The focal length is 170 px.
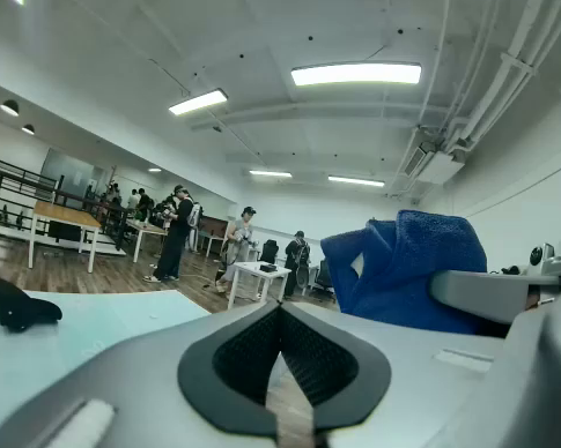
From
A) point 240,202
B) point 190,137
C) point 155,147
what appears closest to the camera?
point 155,147

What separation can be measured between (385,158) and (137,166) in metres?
7.852

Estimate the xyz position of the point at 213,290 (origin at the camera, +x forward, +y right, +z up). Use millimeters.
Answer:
(2966, -1217, -1220)

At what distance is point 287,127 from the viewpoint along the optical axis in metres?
3.224

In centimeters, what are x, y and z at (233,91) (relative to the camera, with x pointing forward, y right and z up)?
(256.6, -83.9, 234.1)

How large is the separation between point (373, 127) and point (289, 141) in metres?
1.786

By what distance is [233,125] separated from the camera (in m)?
3.214

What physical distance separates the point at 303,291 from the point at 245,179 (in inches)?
164.10

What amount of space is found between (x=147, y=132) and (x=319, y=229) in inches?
191.10

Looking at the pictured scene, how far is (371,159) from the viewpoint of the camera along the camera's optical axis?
11.202ft

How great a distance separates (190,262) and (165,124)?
3408 mm

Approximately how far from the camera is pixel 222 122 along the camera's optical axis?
2.699 meters

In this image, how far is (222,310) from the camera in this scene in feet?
7.696

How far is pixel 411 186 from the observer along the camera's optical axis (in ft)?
11.036

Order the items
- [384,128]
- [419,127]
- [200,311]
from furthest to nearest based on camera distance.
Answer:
[384,128] → [419,127] → [200,311]

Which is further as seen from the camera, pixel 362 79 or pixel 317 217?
pixel 317 217

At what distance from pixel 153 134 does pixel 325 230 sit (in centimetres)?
486.8

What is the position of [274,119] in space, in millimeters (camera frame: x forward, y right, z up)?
(2784, -101, 1847)

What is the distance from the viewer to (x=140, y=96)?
235.3cm

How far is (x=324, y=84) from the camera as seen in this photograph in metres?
2.057

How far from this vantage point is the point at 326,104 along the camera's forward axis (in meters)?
2.267

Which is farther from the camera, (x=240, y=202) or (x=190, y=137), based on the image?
(x=240, y=202)

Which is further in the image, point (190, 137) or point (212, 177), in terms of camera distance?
point (212, 177)
